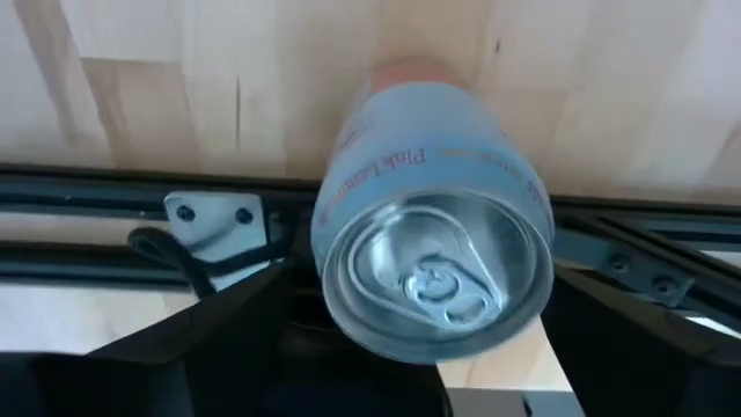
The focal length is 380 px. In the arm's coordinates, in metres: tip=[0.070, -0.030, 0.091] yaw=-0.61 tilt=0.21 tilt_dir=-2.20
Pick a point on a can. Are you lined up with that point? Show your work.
Can: pixel (433, 216)
Going straight down, the gripper lands at: (408, 277)
Gap right in the picture ≈ 0.004 m
Gap up in the picture ≈ 0.029 m
Picture right, in the arm's axes = (cos(yaw), sin(yaw)) = (cos(-0.61), sin(-0.61)) = (0.820, -0.573)
Picture up, in the arm's axes = (-sin(yaw), cos(yaw)) = (0.573, 0.820)
Move = gap right × picture right + gap up × picture up = 0.004 × (0.820, -0.573) + 0.029 × (0.573, 0.820) = (0.020, 0.021) m
Goal = tip + move = (0.070, -0.030) + (0.020, 0.021) = (0.090, -0.009) m
Length of the move = √(0.020² + 0.021²) = 0.029 m
Lined up (within 0.02 m)? 0.029 ≥ 0.02, so no
